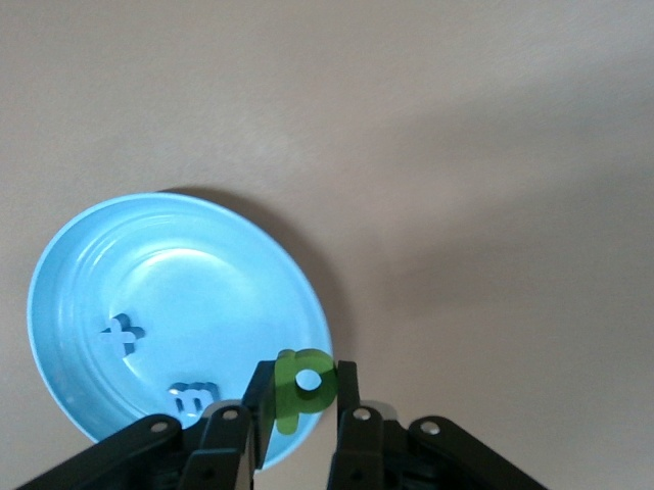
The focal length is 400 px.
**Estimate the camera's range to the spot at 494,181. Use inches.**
8.9 inches

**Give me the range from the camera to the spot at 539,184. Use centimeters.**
22.3 centimeters

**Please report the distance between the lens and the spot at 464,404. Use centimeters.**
26.4 centimeters

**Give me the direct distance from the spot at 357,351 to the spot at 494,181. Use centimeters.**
13.6 centimeters

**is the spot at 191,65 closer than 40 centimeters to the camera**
yep

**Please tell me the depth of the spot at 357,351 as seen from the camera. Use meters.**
0.262 meters

